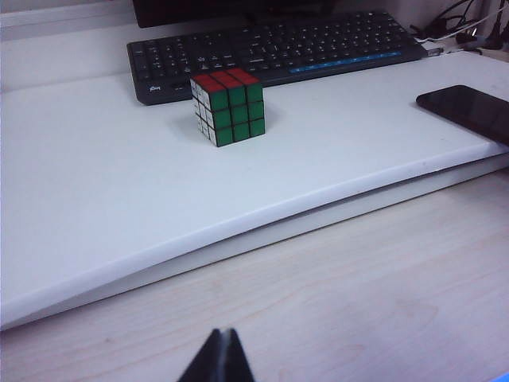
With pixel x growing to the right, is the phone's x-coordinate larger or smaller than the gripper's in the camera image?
larger
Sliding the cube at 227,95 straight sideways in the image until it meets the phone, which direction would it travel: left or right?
right
